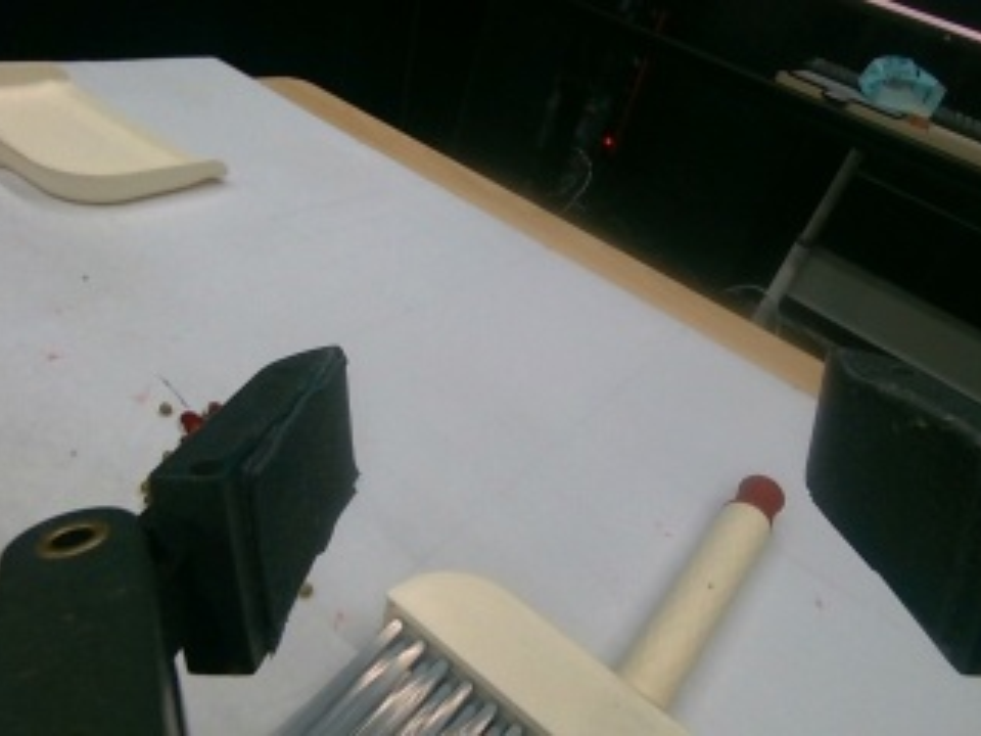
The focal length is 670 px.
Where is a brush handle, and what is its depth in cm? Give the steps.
Pixel: (666, 648)
Endpoints: (682, 574), (727, 601)
Size in pixels = √((727 − 682)² + (601 − 574)²) = 52 px
Physical size ≈ 1.9 cm
Distance = focal length × physical size ÷ size in pixels = 670 × 1.9 ÷ 52 = 24.5 cm
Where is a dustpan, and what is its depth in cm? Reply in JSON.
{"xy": [16, 121], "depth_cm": 42.8}
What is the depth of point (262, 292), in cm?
35.7
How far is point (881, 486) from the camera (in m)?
0.083
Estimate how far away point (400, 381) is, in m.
0.329
